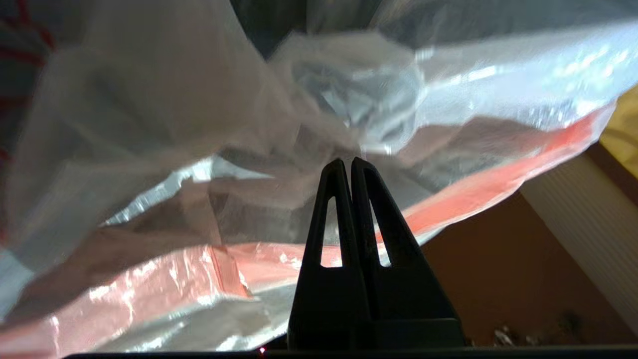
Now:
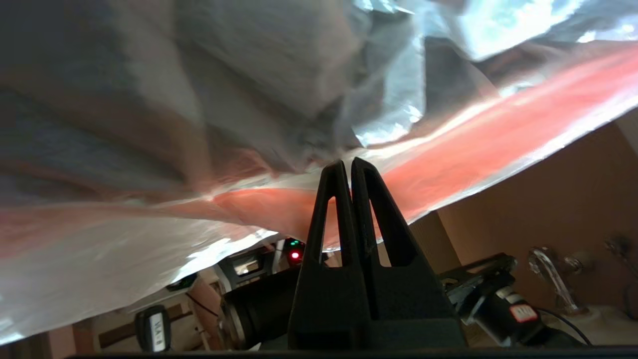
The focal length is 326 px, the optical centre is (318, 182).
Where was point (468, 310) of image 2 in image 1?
out of view
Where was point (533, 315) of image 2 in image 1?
out of view
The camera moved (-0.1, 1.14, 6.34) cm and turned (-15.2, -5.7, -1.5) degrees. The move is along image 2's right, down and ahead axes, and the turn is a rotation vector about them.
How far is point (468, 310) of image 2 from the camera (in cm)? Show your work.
In image 1: out of view, so can't triangulate
Depth: about 50.2 cm
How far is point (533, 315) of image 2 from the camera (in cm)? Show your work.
In image 1: out of view, so can't triangulate
Depth: about 46.7 cm
